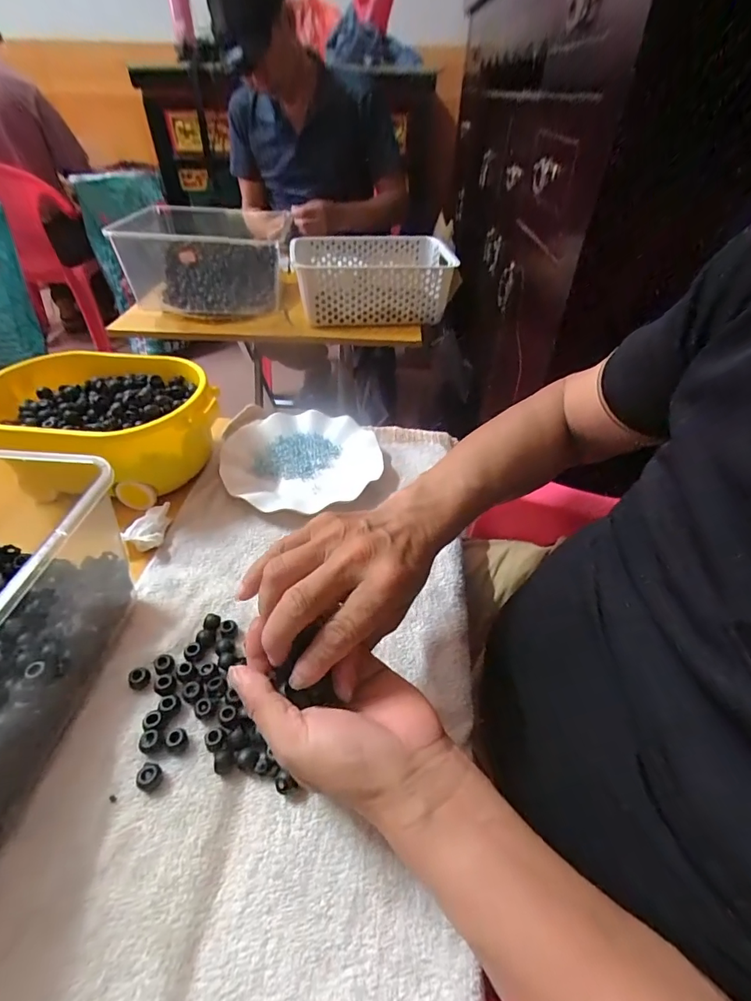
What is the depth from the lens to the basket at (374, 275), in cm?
90.7
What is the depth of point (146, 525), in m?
0.444
